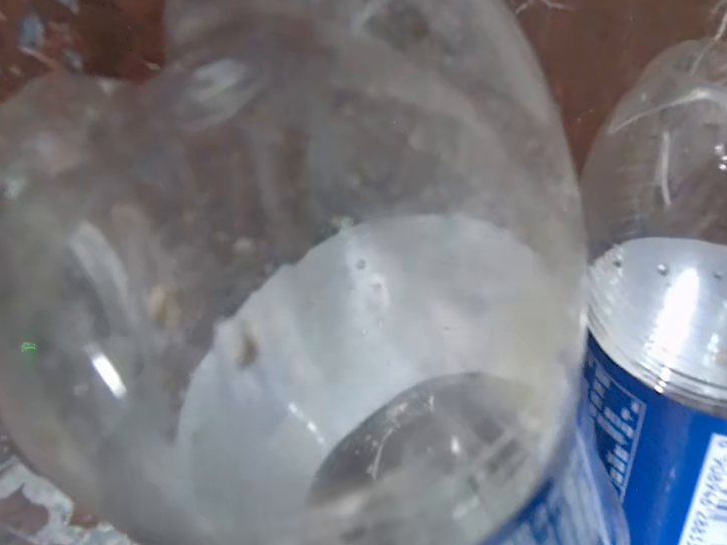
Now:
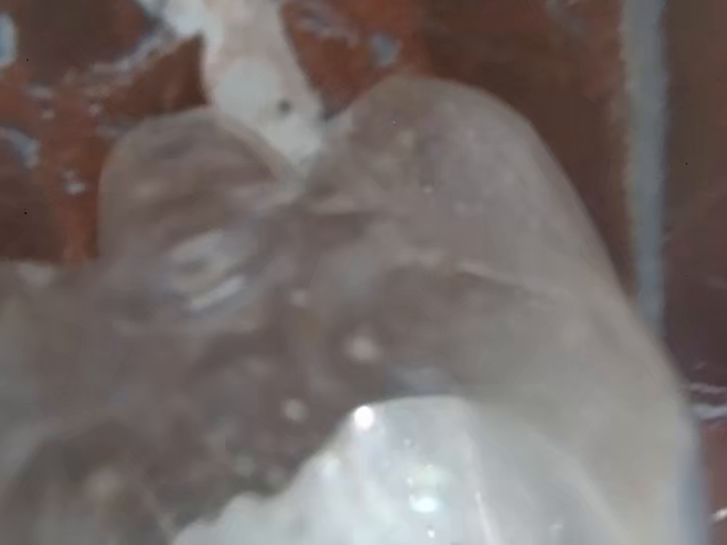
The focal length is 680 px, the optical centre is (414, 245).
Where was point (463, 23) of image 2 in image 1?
out of view
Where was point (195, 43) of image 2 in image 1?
out of view
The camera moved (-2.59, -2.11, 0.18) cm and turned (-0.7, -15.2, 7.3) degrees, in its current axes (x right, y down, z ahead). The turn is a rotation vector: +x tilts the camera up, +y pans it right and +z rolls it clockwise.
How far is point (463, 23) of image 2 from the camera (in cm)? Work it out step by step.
In image 1: out of view, so can't triangulate
Depth ≈ 8.2 cm
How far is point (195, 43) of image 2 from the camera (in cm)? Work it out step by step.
In image 1: out of view, so can't triangulate
Depth ≈ 7.3 cm
